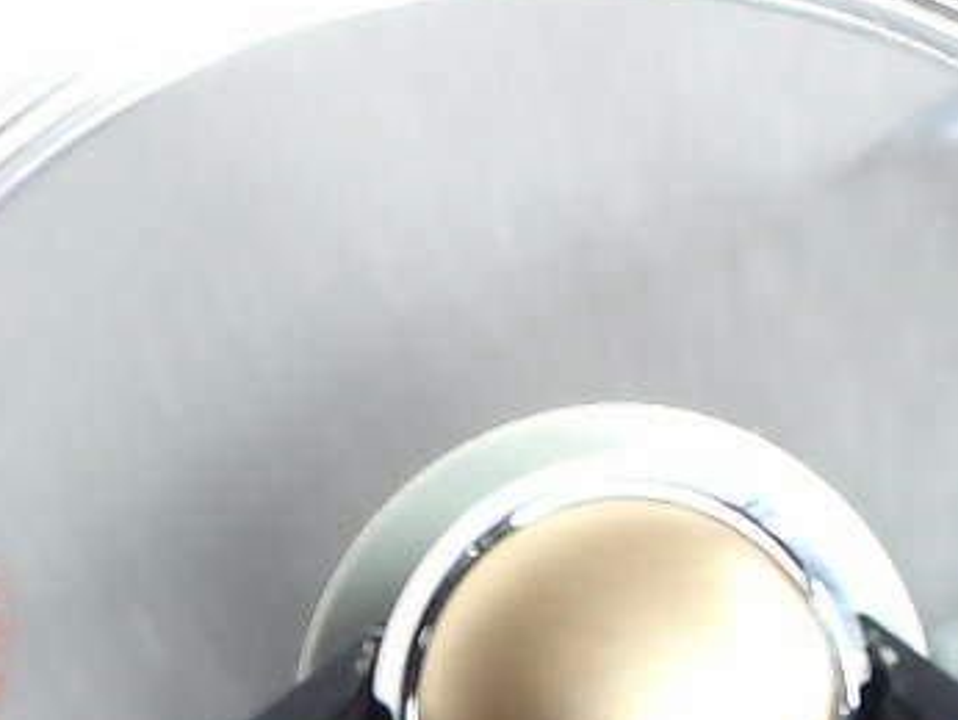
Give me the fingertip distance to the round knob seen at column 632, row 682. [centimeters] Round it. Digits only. 3
